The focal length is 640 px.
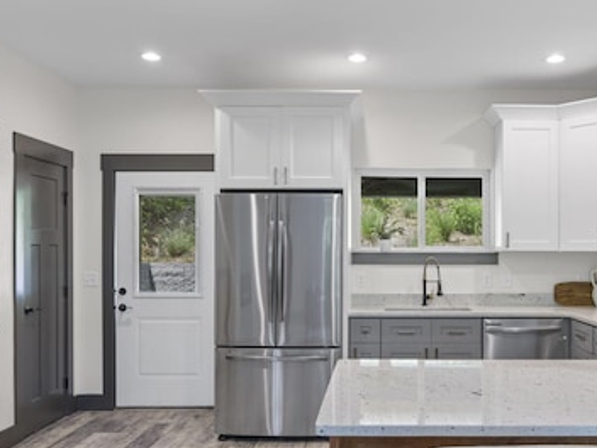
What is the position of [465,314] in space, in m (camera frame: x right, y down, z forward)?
(1.13, 0.61, 4.21)

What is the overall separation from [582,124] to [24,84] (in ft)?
12.6

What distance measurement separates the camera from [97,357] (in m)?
5.32

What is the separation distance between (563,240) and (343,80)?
201 cm

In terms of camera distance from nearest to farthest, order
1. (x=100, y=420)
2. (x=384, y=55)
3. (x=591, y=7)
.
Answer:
(x=591, y=7)
(x=384, y=55)
(x=100, y=420)

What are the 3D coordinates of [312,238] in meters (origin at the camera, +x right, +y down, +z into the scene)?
(0.11, 0.10, 4.33)

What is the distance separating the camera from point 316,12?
3.63 m

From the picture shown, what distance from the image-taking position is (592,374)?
6.42 feet

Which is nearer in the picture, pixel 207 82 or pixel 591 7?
pixel 591 7

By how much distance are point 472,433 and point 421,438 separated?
0.23m

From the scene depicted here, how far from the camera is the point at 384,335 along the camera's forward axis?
4315 mm

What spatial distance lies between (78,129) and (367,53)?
249 centimetres

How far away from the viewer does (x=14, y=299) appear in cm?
451

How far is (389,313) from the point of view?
4338 mm

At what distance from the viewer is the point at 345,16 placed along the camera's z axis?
365cm

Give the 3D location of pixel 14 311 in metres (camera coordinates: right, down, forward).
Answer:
(-1.86, 0.59, 4.52)

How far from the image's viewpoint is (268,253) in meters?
4.36

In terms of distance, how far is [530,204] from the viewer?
4497 millimetres

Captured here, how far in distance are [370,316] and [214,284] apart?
3.85 feet

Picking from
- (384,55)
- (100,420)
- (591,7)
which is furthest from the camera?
(100,420)

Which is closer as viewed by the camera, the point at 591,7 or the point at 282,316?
the point at 591,7

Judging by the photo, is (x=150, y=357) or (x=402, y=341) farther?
(x=150, y=357)

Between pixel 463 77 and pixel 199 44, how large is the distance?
1.85 meters
